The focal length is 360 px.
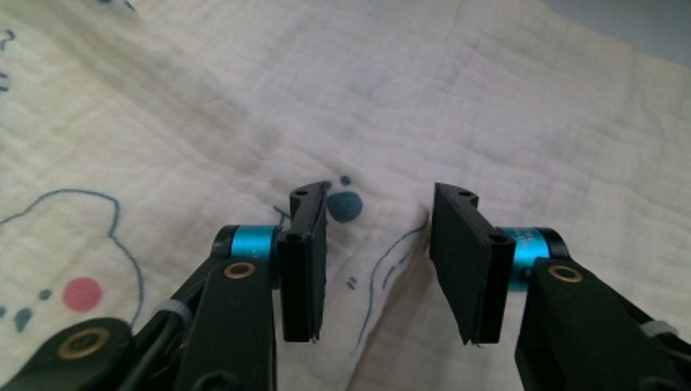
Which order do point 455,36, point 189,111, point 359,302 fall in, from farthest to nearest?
point 455,36 > point 189,111 > point 359,302

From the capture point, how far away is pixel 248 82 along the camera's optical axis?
0.446 ft

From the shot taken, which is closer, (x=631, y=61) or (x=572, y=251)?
(x=572, y=251)

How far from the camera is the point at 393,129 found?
0.440 feet

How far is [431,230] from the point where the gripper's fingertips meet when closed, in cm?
1.9

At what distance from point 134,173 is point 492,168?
0.415ft

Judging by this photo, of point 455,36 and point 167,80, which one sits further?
point 455,36

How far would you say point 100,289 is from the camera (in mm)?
103

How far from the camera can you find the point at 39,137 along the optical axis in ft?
0.391

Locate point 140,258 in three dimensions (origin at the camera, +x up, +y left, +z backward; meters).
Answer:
(-0.019, 0.063, -0.107)

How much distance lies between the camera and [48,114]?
4.83 inches

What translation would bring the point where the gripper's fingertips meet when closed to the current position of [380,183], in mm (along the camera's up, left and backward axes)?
(12, -3, -11)

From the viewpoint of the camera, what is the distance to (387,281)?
0.112m

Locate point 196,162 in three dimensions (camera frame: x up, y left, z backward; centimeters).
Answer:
(1.2, 5.1, -12.1)

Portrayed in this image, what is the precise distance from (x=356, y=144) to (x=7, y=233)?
113mm

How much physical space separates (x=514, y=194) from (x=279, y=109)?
0.302ft

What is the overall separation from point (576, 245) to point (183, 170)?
0.139 meters

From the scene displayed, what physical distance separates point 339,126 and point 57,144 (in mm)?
97

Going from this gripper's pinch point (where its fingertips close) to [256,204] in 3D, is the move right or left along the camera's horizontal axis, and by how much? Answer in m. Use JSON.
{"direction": "left", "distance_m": 0.039}

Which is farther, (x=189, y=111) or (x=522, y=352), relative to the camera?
(x=189, y=111)

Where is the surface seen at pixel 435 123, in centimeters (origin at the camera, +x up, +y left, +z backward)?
(2.8, -3.5, -13.7)

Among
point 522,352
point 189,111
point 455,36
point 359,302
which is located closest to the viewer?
point 522,352

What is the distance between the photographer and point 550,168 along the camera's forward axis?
0.135 metres

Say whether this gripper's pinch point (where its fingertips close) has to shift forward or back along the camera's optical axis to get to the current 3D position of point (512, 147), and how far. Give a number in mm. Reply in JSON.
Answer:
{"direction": "forward", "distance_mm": 23}

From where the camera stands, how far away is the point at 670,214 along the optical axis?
0.133 meters

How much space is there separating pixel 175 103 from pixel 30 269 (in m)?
0.068

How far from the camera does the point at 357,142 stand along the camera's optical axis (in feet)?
0.428
